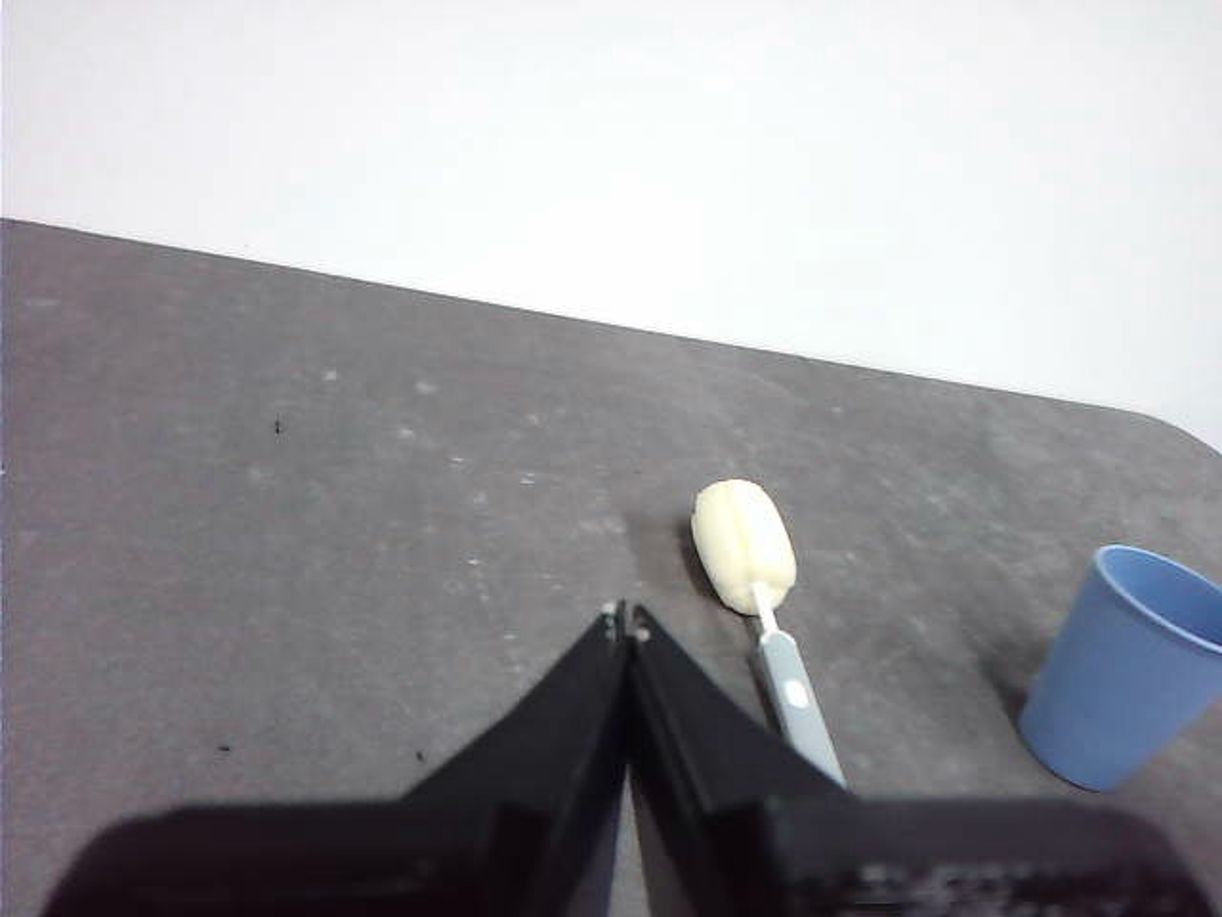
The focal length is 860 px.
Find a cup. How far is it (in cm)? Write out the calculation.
Position in the image: (1127, 665)
Endpoints: (1078, 785), (1186, 567)
Size in the image = sqrt((1186 - 1078)^2 + (785 - 567)^2) = 243 px
True size: about 12.7 cm
Depth = focal length * true size / size in the image = 860 * 12.7 / 243 = 44.9 cm
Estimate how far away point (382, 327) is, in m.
0.71
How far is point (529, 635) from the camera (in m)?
0.43
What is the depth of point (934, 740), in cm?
45.1
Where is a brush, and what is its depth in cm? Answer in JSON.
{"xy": [749, 554], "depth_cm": 48.0}
